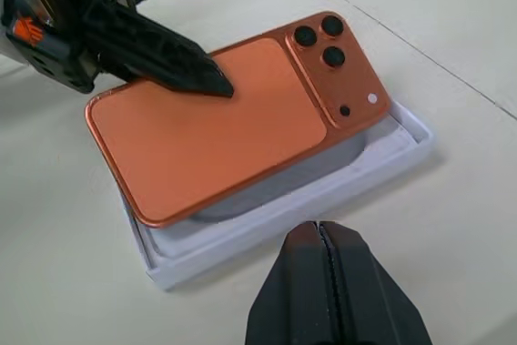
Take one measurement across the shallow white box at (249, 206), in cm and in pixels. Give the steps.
True size ~ 18.7 cm
Edges: (140, 249), (433, 136)
Size in pixels = sqrt((433 - 140)**2 + (249 - 136)**2) = 314 px
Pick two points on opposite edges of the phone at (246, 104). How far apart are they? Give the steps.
True size ~ 15.8 cm
Edges: (112, 170), (360, 49)
Size in pixels = sqrt((360 - 112)**2 + (170 - 49)**2) = 276 px
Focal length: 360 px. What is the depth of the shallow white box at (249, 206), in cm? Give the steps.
Distance from the camera = focal length * true size / size in pixels = 360 * 18.7 / 314 = 21.4 cm
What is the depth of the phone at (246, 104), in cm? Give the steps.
Distance from the camera = focal length * true size / size in pixels = 360 * 15.8 / 276 = 20.6 cm
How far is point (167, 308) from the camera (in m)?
0.18
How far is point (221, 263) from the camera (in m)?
0.19
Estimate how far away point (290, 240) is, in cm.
8.1
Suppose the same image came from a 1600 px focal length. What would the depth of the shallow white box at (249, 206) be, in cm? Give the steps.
Distance from the camera = focal length * true size / size in pixels = 1600 * 18.7 / 314 = 95.3 cm
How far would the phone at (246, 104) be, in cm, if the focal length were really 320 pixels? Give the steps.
Distance from the camera = focal length * true size / size in pixels = 320 * 15.8 / 276 = 18.3 cm
